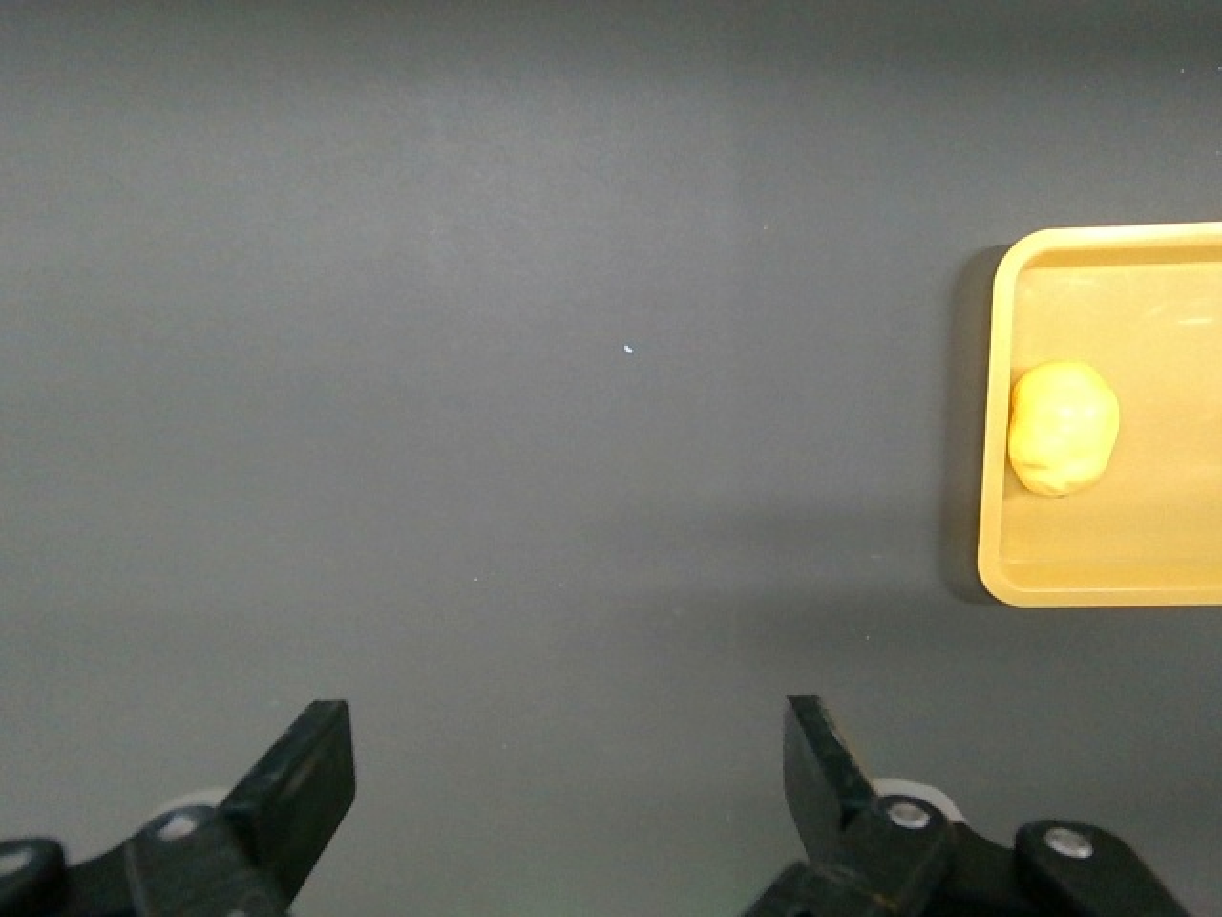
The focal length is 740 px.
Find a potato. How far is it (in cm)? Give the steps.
Location: (1060, 430)
Edge pixels: (1058, 495), (1069, 361)
Apparent span = sqrt((1069 - 1058)^2 + (495 - 361)^2) = 134 px
Actual span: about 8.9 cm
Depth = focal length * actual span / apparent span = 740 * 8.9 / 134 = 49.1 cm
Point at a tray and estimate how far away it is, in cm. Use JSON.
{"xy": [1116, 553], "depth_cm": 54.4}
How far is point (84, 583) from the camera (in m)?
0.60
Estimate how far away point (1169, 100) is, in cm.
49.0
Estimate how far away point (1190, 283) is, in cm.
50.6
